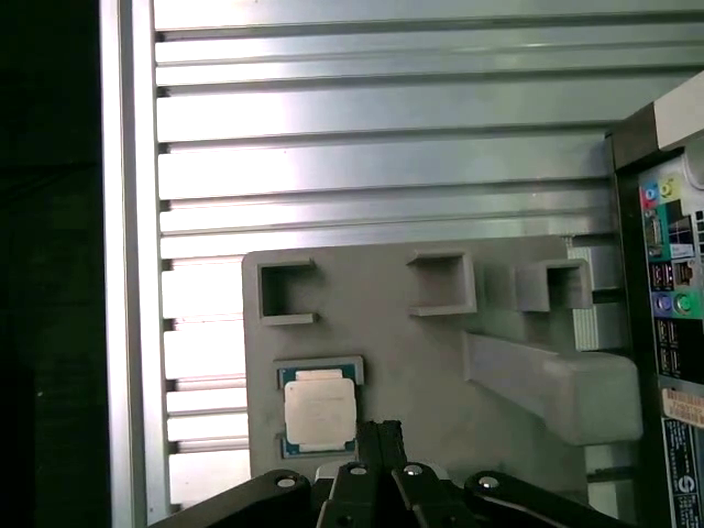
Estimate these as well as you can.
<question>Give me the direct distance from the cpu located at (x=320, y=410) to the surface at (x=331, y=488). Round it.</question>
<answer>About 17 cm.</answer>
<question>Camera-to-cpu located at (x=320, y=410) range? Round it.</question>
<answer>Close to 26 cm.</answer>
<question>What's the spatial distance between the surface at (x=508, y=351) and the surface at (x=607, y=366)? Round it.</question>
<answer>My estimate is 7 cm.</answer>
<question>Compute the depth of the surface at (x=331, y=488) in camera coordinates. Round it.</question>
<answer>The surface at (x=331, y=488) sits about 10 cm away.</answer>
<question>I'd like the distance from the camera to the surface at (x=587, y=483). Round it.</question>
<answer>Somewhere near 29 cm.</answer>
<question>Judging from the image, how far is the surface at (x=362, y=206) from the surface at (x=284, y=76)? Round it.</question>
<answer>That's roughly 11 cm.</answer>
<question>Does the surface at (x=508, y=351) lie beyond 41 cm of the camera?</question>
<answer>No.</answer>
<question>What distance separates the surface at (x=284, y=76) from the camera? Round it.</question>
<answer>30 cm from the camera.</answer>
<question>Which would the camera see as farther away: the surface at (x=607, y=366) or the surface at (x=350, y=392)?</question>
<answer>The more distant is the surface at (x=350, y=392).</answer>
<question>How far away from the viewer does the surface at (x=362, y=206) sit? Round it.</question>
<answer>Somewhere near 30 cm.</answer>
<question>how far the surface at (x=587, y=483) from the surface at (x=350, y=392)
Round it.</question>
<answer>Around 17 cm.</answer>
